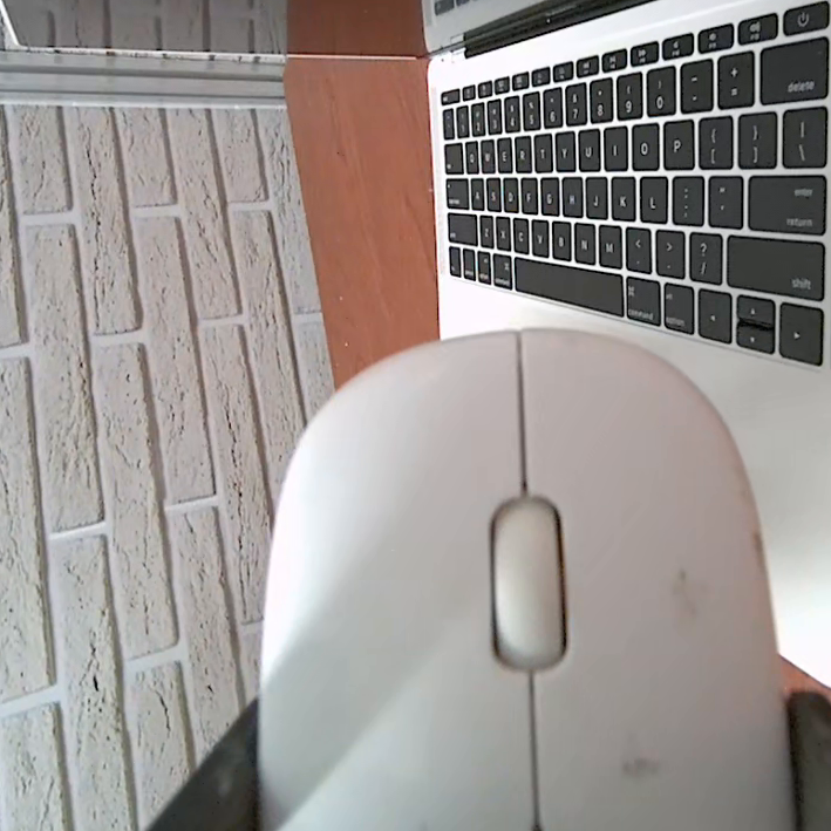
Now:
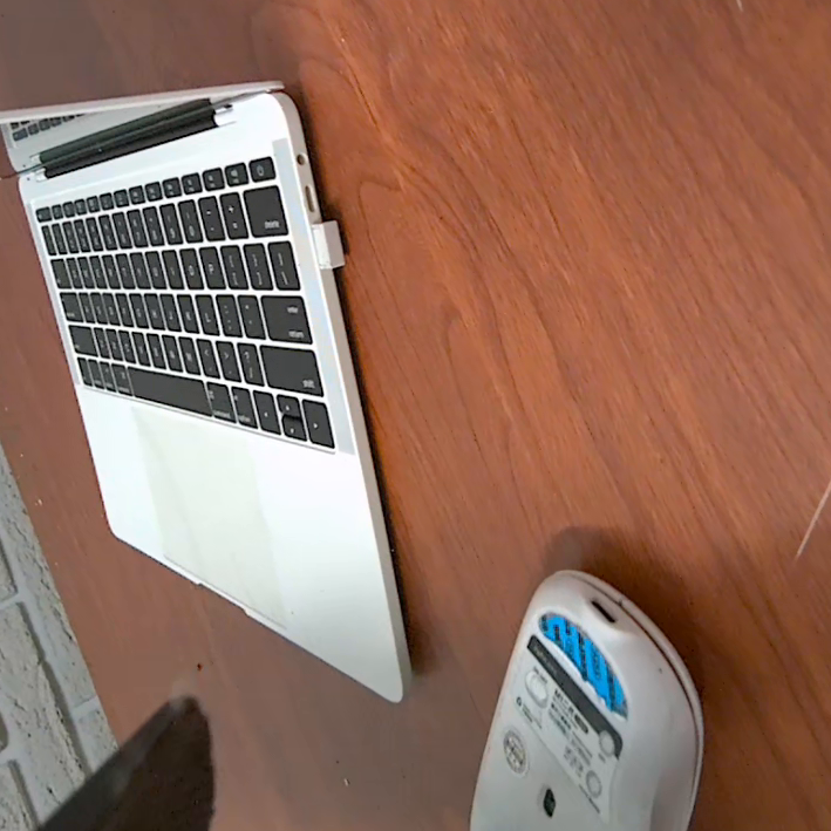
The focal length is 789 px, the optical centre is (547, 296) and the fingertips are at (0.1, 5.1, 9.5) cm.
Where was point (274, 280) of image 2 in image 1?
[781, 156]
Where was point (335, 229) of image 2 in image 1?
out of view
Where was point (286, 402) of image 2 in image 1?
[752, 305]
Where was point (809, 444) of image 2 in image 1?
out of view
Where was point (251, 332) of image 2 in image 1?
[720, 219]
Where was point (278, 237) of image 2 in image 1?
[806, 102]
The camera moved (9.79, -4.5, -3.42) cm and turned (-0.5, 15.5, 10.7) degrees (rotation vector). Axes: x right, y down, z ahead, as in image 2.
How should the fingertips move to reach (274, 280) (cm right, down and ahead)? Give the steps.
In image 1: (781, 156)
Lens distortion: small
With the camera's turn undone = (781, 156) rotated by (0.5, -15.5, -10.7) degrees = (533, 134)
Parallax in x = 533 − 274 = 259 px
Pixels from centre = 533 − 547 = -14 px
Depth = (focal length × move right − pixels from centre × move ahead) ÷ parallax = (789 × 9.79 − (-14) × (-3.42)) ÷ 259 = (7724.31 − 47.88) ÷ 259 = 7676.43 ÷ 259 = 29.6 cm
Right of the camera = (x − centre x) × depth ÷ focal length = (274 − 547) × 29.6 ÷ 789 = -10.2 cm
Down from the camera = (y − centre y) × depth ÷ focal length = (280 − 296) × 29.6 ÷ 789 = -0.6 cm
From the fingertips = (right, down, depth) − fingertips = (-10.2, -0.6, 29.6) − (0.1, 5.1, 9.5) = (-10.3, -5.7, 20.1) cm
Between the fingers? no
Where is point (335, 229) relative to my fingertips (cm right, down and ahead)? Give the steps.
In image 1: out of view, so can't triangulate
Estimated depth ≈ 26.7 cm
Right of the camera ≈ -7.2 cm
Down from the camera ≈ -2.1 cm
From the fingertips = (right, down, depth) − fingertips = (-7.2, -2.1, 26.7) − (0.1, 5.1, 9.5) = (-7.3, -7.2, 17.2) cm
Between the fingers? no
